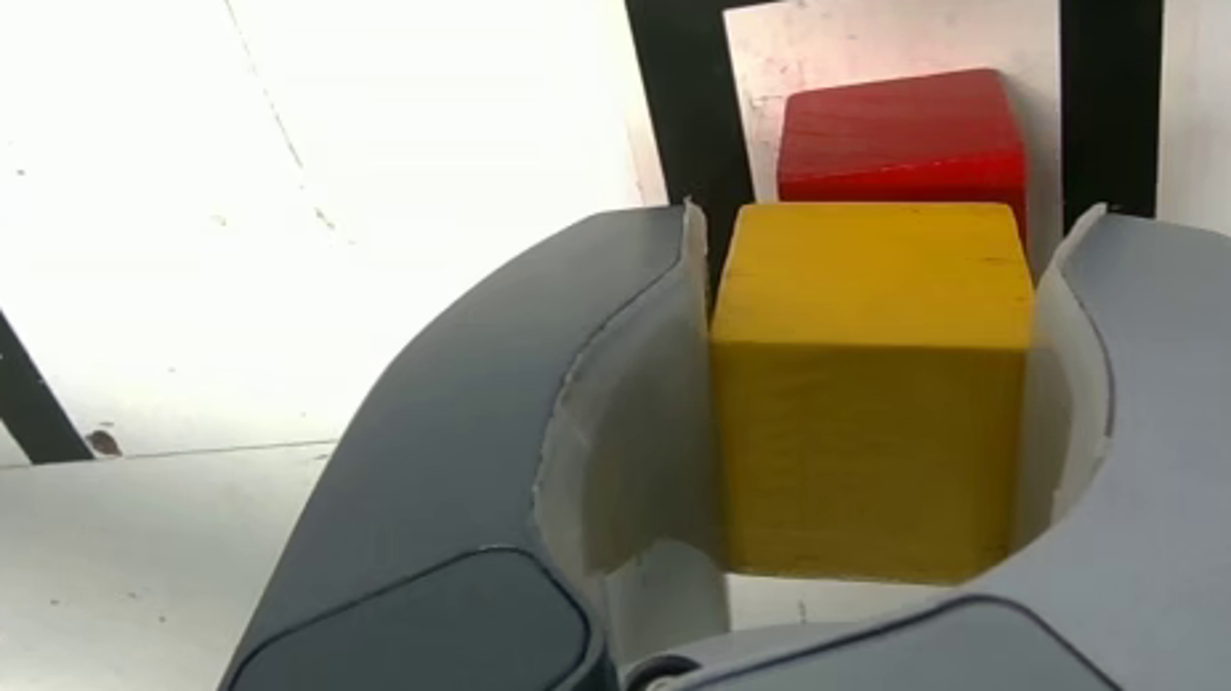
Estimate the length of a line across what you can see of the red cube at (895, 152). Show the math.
Actual size ≈ 3.9 cm
Edges: (780, 152), (1022, 152)
Size in pixels = 1022 − 780 = 242 px
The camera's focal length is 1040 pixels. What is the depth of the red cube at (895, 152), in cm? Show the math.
Distance from the camera = focal length × actual size / size in pixels = 1040 × 3.9 / 242 = 16.8 cm
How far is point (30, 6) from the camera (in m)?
0.209
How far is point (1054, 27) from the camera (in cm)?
19.0
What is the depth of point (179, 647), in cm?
31.3
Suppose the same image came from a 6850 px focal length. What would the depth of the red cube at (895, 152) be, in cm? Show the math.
Distance from the camera = focal length × actual size / size in pixels = 6850 × 3.9 / 242 = 110.4 cm
